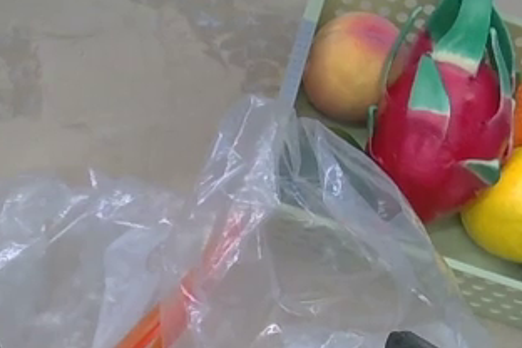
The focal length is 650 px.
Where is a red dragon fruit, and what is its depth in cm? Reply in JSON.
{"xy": [445, 114], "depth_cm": 39.7}
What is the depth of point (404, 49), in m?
0.437
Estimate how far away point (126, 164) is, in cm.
47.5
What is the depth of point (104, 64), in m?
0.502
